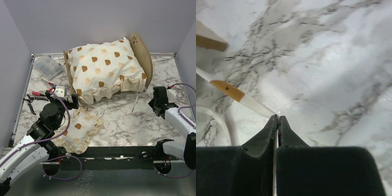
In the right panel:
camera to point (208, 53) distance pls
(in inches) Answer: 8.5 in
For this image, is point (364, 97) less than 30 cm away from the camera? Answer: yep
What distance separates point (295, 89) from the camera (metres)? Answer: 0.195 m
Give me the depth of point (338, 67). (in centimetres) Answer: 18.0 cm
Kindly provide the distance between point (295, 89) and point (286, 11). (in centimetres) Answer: 9.1 cm
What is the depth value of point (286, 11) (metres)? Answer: 0.186 m
